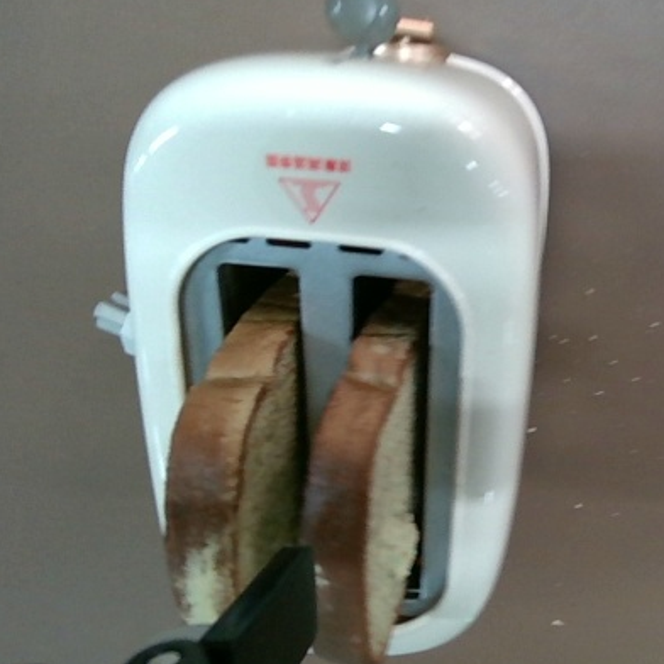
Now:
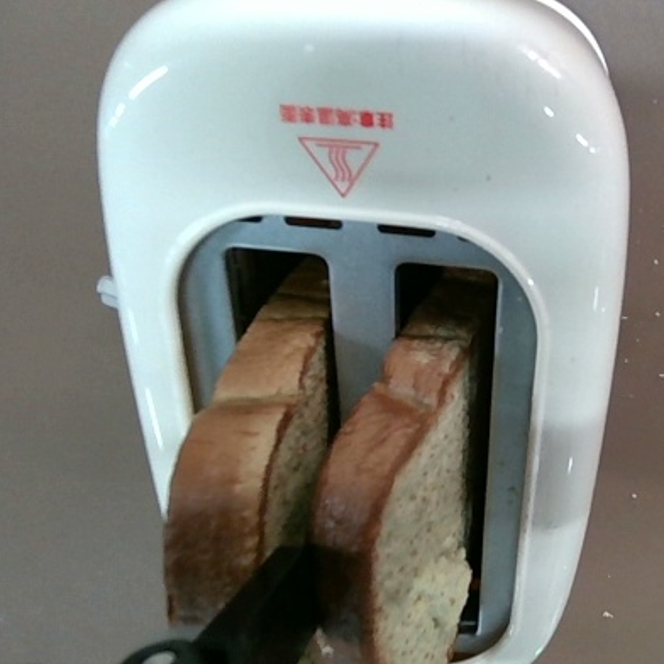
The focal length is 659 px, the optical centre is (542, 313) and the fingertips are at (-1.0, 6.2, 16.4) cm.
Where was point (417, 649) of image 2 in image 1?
[380, 589]
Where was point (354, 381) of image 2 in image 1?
[319, 372]
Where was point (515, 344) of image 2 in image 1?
[446, 341]
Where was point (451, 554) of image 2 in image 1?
[401, 516]
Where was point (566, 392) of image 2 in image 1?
[488, 379]
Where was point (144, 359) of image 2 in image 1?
[150, 353]
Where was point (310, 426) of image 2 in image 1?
[282, 406]
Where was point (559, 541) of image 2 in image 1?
[488, 510]
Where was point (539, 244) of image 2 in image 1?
[463, 262]
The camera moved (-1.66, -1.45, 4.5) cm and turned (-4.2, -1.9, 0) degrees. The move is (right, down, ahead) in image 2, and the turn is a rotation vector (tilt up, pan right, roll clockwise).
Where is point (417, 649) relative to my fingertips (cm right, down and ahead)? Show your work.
In image 1: (380, 589)
Lens distortion: small
Corrected for the turn = (380, 589) rotated by (4.2, 1.9, 0) degrees = (407, 532)
Disparity in y = 532 - 649 = -117 px
Pixels from centre = 532 - 313 = 219 px
Depth = (focal length * move down - pixels from centre * move ahead) / disparity = (659 * (-1.45) - 219 * 4.5) / (-117) = (-955.55 - 985.5) / (-117) = -1941.05 / (-117) = 16.6 cm
Right of the camera = (x - centre x) * depth / focal length = (417 - 542) * 16.6 / 659 = -3.1 cm
Down from the camera = (y - centre y) * depth / focal length = (649 - 313) * 16.6 / 659 = 8.5 cm
Offset = (right, down, depth) - fingertips = (-3.1, 8.5, 16.6) - (-1.0, 6.2, 16.4) = (-2.1, 2.3, 0.2) cm
Would closing now pinch that exact spot? no
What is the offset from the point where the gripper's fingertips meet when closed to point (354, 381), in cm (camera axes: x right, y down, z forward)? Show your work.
In image 1: (319, 372)
Lens distortion: small
Corrected for the turn = (319, 372) rotated by (4.2, 1.9, 0) degrees = (344, 323)
Disparity in y = 323 - 381 = -58 px
Pixels from centre = 323 - 313 = 10 px
Depth = (focal length * move down - pixels from centre * move ahead) / disparity = (659 * (-1.45) - 10 * 4.5) / (-58) = (-955.55 - 45) / (-58) = -1000.55 / (-58) = 17.3 cm
Right of the camera = (x - centre x) * depth / focal length = (354 - 542) * 17.3 / 659 = -4.9 cm
Down from the camera = (y - centre y) * depth / focal length = (381 - 313) * 17.3 / 659 = 1.8 cm
Offset = (right, down, depth) - fingertips = (-4.9, 1.8, 17.3) - (-1.0, 6.2, 16.4) = (-3.9, -4.4, 0.9) cm
Would closing now pinch that exact spot? no
